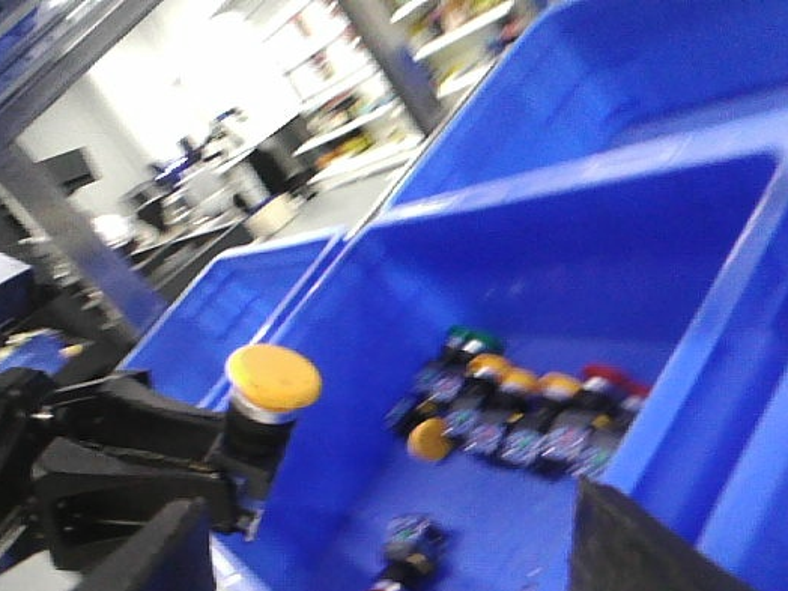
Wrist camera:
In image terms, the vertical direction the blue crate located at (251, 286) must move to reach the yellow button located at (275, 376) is down.
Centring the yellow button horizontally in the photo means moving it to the right.
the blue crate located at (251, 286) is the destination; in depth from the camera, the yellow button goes farther
